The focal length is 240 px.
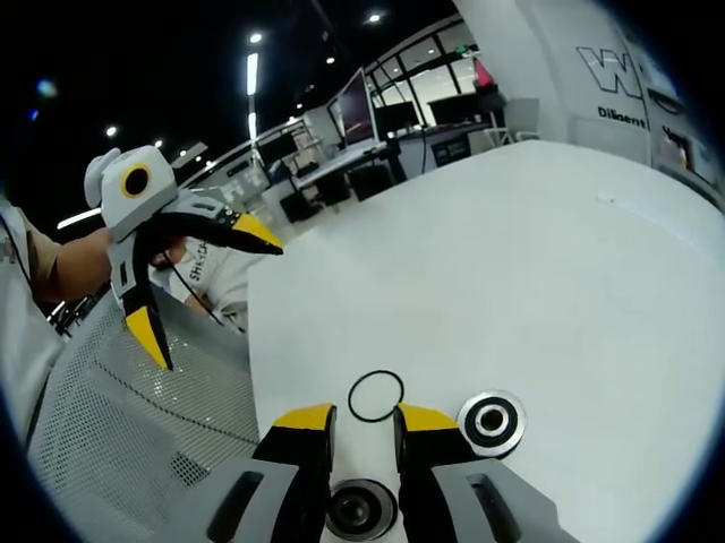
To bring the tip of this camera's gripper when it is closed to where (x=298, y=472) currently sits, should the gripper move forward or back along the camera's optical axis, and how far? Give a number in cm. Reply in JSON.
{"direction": "back", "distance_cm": 6.8}

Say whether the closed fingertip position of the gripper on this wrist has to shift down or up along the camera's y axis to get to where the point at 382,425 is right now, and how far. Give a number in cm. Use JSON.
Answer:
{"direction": "down", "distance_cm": 3.4}

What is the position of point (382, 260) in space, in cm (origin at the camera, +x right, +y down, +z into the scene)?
(2.3, -3.7, 31.5)

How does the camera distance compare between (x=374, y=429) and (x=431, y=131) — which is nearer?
(x=374, y=429)

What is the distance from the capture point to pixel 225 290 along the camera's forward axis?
0.894 m

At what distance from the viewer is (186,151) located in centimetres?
265.6

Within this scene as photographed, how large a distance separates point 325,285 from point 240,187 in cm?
484.0

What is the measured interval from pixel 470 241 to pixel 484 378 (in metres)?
0.188

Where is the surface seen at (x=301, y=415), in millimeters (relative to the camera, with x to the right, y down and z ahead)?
(-28, 57, 93)

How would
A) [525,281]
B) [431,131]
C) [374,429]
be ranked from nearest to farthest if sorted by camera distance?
1. [374,429]
2. [525,281]
3. [431,131]

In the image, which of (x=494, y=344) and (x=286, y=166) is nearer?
(x=494, y=344)

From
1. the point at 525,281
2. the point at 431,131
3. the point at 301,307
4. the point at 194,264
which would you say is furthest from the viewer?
the point at 431,131

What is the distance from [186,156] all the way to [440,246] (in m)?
4.582

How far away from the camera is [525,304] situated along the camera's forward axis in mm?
176

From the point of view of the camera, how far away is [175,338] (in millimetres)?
204

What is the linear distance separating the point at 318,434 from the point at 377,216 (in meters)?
0.421

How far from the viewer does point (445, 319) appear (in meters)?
0.201

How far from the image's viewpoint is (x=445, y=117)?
2420 mm

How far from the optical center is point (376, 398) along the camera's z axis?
0.165m

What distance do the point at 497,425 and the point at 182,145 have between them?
4707mm

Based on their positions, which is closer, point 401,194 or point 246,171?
point 401,194

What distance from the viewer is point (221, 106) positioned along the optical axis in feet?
7.791

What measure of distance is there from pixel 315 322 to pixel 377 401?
12.6 centimetres

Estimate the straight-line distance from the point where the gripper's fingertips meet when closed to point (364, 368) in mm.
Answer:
67

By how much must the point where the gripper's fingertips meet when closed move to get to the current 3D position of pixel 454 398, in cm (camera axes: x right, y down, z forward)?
(5.7, 1.4, 1.8)

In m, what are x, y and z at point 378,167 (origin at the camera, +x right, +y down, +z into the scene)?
(0.135, -1.185, 2.145)

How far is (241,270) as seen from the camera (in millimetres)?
935
